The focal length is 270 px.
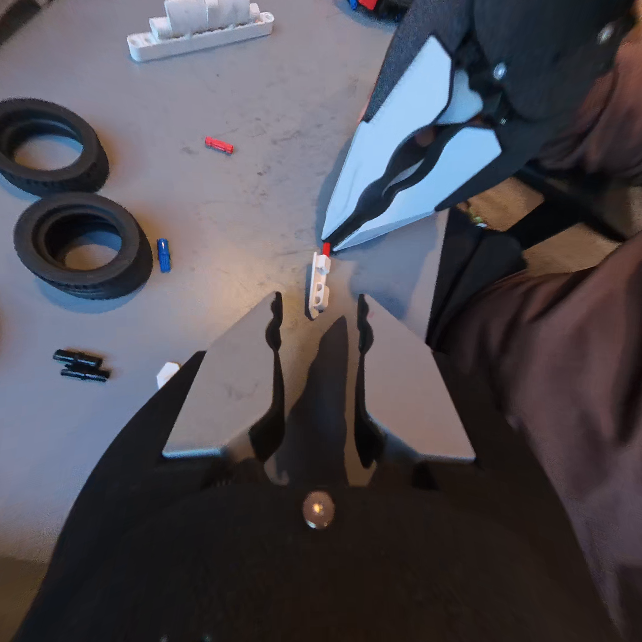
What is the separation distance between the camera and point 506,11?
0.111 metres

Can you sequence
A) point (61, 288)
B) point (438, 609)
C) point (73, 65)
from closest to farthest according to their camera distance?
1. point (438, 609)
2. point (61, 288)
3. point (73, 65)

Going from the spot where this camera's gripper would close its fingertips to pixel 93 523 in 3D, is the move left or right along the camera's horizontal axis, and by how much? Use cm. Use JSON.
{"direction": "left", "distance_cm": 4.3}

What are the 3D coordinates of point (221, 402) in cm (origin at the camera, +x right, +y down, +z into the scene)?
(-2.8, 2.3, 7.5)

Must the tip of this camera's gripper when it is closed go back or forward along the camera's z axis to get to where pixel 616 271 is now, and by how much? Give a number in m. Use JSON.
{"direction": "forward", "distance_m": 0.076}

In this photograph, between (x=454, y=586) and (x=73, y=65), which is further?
(x=73, y=65)

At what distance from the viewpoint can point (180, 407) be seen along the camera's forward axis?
0.073m

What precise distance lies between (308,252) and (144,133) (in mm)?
112

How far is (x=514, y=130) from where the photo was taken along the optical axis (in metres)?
0.136

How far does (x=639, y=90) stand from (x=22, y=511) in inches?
18.59

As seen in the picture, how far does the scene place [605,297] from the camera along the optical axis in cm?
22.1

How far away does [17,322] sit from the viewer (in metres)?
0.116

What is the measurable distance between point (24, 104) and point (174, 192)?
0.209 feet

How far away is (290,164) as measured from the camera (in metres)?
0.181

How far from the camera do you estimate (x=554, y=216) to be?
366 mm

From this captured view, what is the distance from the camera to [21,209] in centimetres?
12.4

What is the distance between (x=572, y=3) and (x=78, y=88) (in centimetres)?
23.4

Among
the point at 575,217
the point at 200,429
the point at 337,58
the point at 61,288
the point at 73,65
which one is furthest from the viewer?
the point at 575,217

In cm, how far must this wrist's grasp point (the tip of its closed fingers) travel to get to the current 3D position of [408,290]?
7.7

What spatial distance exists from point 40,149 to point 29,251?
0.219 ft

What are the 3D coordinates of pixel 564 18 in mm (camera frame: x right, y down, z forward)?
(102, -126, 112)

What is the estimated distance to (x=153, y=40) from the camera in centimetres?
15.6

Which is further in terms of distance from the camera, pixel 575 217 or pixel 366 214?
pixel 575 217

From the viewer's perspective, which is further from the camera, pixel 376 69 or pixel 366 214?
pixel 376 69

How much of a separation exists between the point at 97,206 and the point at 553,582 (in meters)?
0.179

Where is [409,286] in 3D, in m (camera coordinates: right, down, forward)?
(0.065, -0.026, 0.197)

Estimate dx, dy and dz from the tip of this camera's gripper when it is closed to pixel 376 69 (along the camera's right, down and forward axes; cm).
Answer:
(4.8, -20.0, 7.8)
